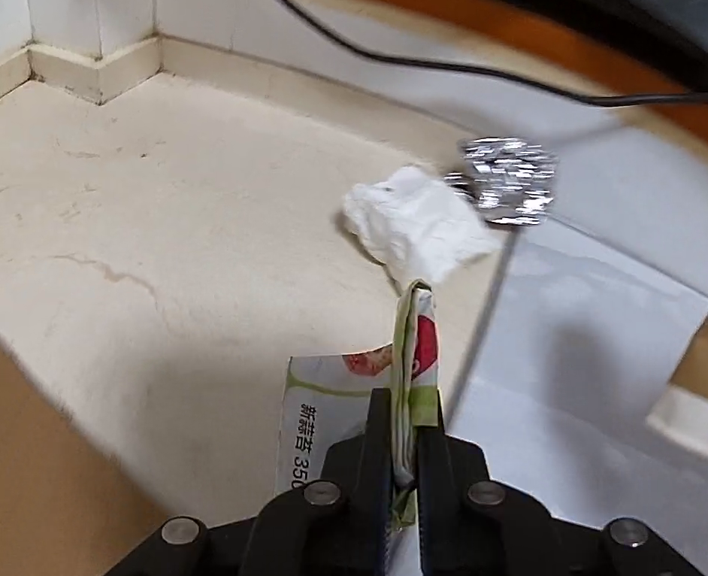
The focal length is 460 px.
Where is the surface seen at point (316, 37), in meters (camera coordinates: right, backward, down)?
(-0.038, -0.365, -0.218)

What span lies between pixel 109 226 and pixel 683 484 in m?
0.43

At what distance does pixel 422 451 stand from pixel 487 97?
32.4 centimetres

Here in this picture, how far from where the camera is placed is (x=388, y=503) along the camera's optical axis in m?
0.08

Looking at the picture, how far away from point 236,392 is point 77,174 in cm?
24.8

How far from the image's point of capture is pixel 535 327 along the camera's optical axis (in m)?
0.30

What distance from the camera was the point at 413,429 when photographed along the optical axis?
3.72 inches

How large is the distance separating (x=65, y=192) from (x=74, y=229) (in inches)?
2.01

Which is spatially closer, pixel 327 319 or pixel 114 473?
pixel 114 473

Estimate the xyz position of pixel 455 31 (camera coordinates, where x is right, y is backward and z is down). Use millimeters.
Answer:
(73, -315, -198)

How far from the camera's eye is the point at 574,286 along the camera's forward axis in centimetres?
32.8

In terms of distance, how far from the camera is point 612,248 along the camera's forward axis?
36.7 centimetres

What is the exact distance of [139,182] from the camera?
0.34 metres

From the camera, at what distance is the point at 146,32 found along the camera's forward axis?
425 mm

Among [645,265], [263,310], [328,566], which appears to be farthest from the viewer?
[645,265]

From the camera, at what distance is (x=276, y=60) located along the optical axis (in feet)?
1.30

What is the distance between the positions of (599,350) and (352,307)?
0.572 ft

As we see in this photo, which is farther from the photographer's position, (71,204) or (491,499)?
(71,204)

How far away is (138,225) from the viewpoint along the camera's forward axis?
0.31m

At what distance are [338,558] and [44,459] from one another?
0.20 meters

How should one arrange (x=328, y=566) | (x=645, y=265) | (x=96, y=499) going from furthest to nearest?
1. (x=645, y=265)
2. (x=96, y=499)
3. (x=328, y=566)

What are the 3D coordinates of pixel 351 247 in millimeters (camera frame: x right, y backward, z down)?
(-2, -321, -28)

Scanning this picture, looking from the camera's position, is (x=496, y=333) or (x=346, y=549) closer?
(x=346, y=549)
